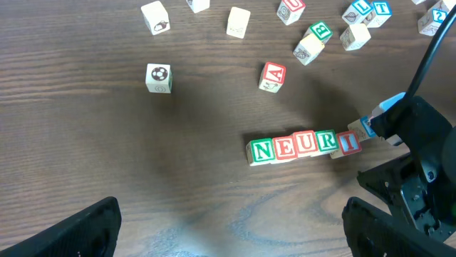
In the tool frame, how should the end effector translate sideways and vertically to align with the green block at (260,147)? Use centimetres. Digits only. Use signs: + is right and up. +3.9, -8.0
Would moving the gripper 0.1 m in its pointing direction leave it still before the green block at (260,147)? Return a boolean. true
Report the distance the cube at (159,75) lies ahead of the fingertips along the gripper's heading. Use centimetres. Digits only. 23.7
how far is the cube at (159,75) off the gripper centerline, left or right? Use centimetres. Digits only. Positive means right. -9.4
